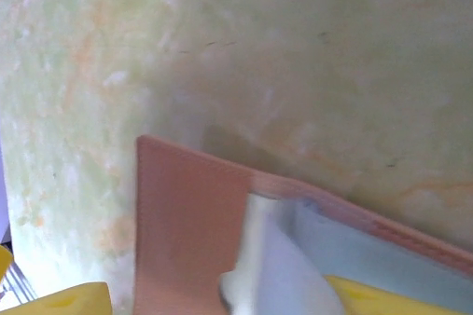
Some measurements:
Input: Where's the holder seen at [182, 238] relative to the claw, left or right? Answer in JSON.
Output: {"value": "left"}
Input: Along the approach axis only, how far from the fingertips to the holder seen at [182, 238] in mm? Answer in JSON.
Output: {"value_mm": 56}
